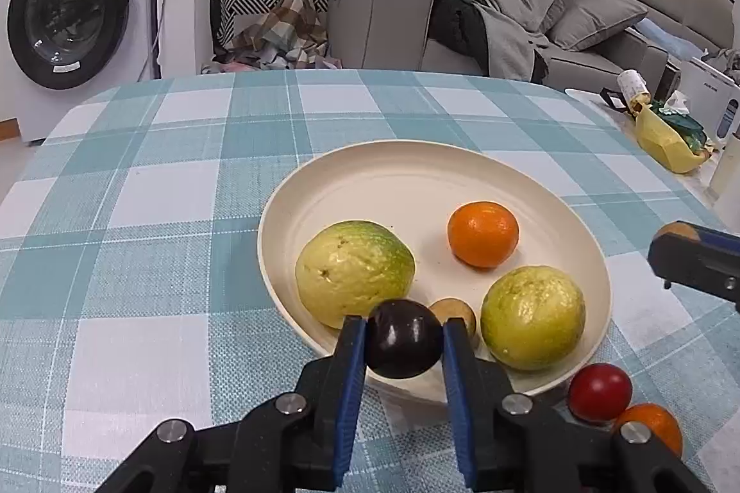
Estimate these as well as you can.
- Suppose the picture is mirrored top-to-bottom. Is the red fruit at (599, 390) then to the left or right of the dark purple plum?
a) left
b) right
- b) right
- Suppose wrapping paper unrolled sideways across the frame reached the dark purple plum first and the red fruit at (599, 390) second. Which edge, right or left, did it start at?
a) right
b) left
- b) left
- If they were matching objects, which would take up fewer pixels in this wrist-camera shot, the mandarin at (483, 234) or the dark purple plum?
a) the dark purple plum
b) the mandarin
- b) the mandarin
